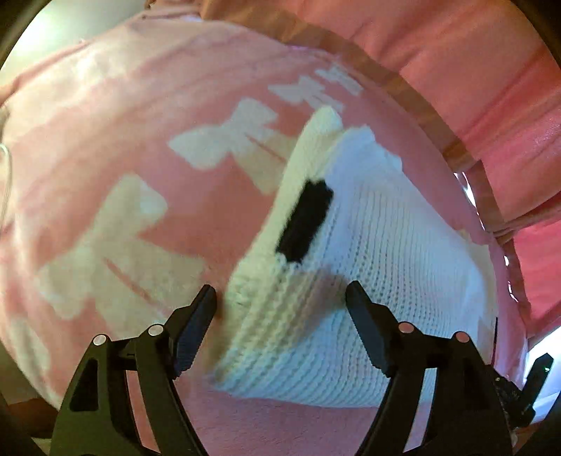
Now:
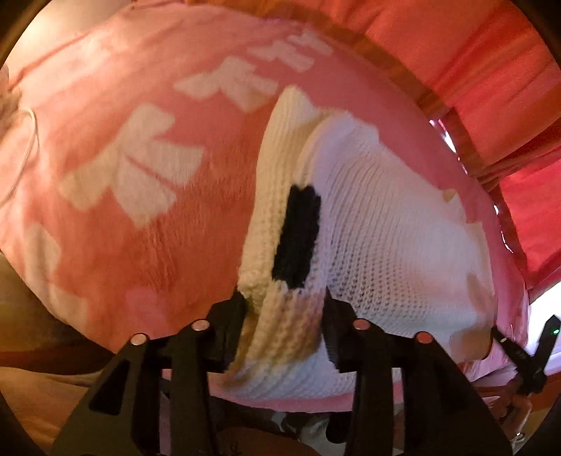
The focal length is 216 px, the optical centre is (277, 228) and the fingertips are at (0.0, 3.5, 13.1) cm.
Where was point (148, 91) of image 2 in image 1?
[134, 151]
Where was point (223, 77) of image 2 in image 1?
[233, 132]
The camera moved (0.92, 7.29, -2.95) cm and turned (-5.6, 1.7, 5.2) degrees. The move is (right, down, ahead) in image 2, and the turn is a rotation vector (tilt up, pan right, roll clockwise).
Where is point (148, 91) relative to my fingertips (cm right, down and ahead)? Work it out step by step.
Same point in image 1: (134, 151)
Lens distortion: too large to triangulate
Depth: about 15.5 cm
Right of the camera: about -13.0 cm
Down from the camera: about -13.7 cm
Offset = (right, down, depth) - fingertips = (-13.0, -13.7, 15.5) - (0.0, 3.5, 13.1) = (-13.0, -17.2, 2.4) cm
Between the fingers? no
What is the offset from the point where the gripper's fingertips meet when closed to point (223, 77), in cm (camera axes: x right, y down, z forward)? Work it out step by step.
Same point in image 1: (233, 132)
Lens distortion: too large to triangulate
Depth: about 19.3 cm
Right of the camera: about -6.1 cm
Down from the camera: about -16.8 cm
Offset = (right, down, depth) - fingertips = (-6.1, -16.8, 19.3) - (0.0, 3.5, 13.1) = (-6.1, -20.3, 6.2) cm
Between the fingers? no
